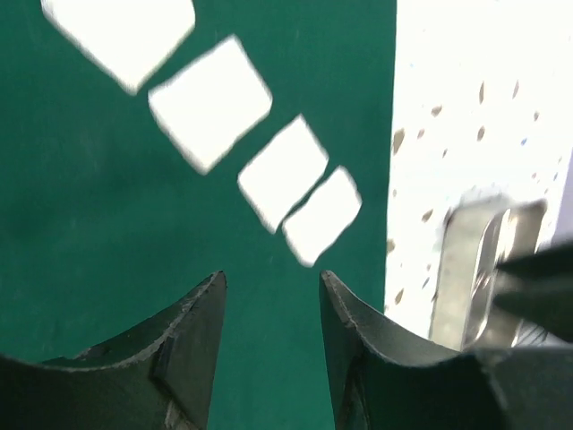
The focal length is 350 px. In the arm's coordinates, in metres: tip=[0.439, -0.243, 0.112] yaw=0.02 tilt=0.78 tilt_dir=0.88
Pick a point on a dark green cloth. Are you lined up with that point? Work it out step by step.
Dark green cloth: at (112, 227)
Going straight down, the gripper lands at: (198, 222)
Error right in the picture: about -0.049 m
Error up in the picture: about 0.005 m
Picture right, in the arm's axes = (cos(yaw), sin(yaw)) = (cos(0.02), sin(0.02)) = (1.000, 0.020)
Picture up, in the arm's axes = (-sin(yaw), cos(yaw)) = (-0.020, 1.000)
Move = error right * picture right + error up * picture up = -0.049 * (1.000, 0.020) + 0.005 * (-0.020, 1.000) = (-0.049, 0.004) m
Goal = tip + move = (0.439, -0.243) + (-0.049, 0.004) = (0.390, -0.239) m
Length of the move = sqrt((-0.049)^2 + 0.004^2) = 0.049 m
Lined up (within 0.02 m)? 0.049 >= 0.02, so no
